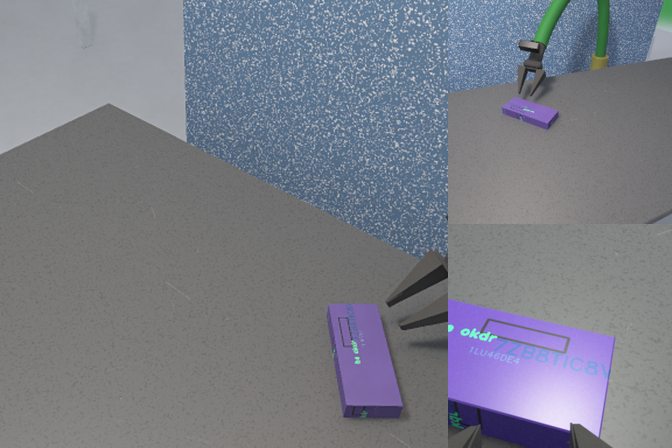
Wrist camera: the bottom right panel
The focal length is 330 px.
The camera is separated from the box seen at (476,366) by 17.6 cm.
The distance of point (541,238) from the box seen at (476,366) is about 20.0 cm.
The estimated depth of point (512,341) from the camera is 19.2 cm.
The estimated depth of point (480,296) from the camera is 26.1 cm.
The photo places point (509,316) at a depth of 20.7 cm.
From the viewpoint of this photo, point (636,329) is 25.2 cm away.
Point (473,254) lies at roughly 30.3 cm from the camera.
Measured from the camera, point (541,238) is 33.6 cm away.
